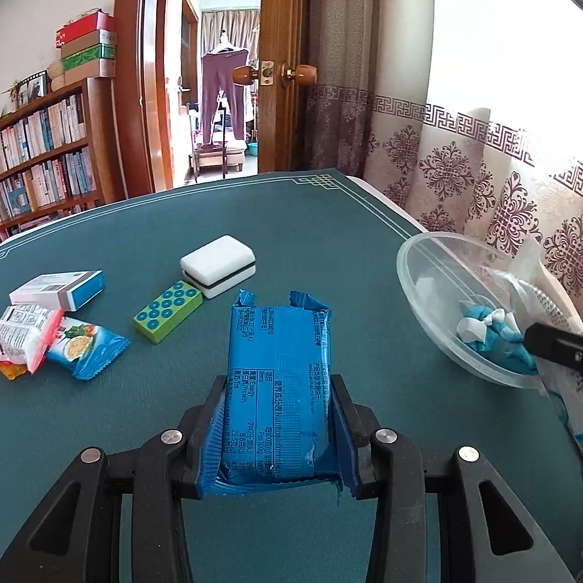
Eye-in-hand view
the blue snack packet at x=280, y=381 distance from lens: 0.107m.
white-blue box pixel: x=59, y=289
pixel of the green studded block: x=167, y=317
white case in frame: True.
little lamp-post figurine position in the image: Not in view.
